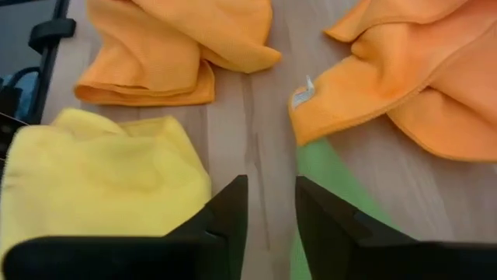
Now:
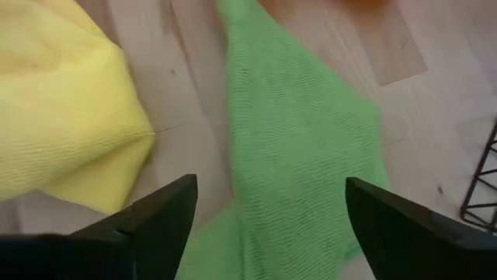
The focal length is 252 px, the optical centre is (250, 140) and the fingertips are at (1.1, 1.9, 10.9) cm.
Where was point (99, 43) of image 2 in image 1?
[195, 176]
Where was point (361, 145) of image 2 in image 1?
out of view
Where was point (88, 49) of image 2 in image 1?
[185, 181]
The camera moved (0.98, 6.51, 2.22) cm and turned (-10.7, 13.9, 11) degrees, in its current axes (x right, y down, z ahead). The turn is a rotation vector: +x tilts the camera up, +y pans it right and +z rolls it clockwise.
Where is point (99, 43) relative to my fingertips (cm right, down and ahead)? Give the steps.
Match in image 1: (195, 176)
Lens distortion: small
Without the rotation = (195, 176) rotated by (10.7, -13.9, -11) degrees = (132, 146)
Parallax in y = 146 - 43 = 103 px
Pixels from centre = 146 - 140 = 6 px
Depth = (focal length · move down - pixels from centre · move ahead) / parallax = (252 · 6.51 - 6 · 2.22) / 103 = (1640.52 - 13.32) / 103 = 1627.2 / 103 = 15.8 cm
Right of the camera = (x - centre x) · depth / focal length = (99 - 250) · 15.8 / 252 = -9.5 cm
Down from the camera = (y - centre y) · depth / focal length = (43 - 140) · 15.8 / 252 = -6.1 cm
Offset = (right, down, depth) - fingertips = (-9.5, -6.1, 15.8) - (1.1, 1.9, 10.9) = (-10.6, -8.0, 4.9) cm
If I closed now, would that point be between the fingertips? no
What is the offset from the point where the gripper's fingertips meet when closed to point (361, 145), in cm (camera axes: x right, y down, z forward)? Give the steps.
Match in image 1: out of view, so can't triangulate
Depth by eye ≈ 14.9 cm
Right of the camera = (x - centre x) · depth / focal length = (361 - 250) · 14.9 / 252 = 6.6 cm
Down from the camera = (y - centre y) · depth / focal length = (145 - 140) · 14.9 / 252 = 0.3 cm
Offset = (right, down, depth) - fingertips = (6.6, 0.3, 14.9) - (1.1, 1.9, 10.9) = (5.5, -1.6, 4.0) cm
If I closed now, would that point be between the fingertips? no
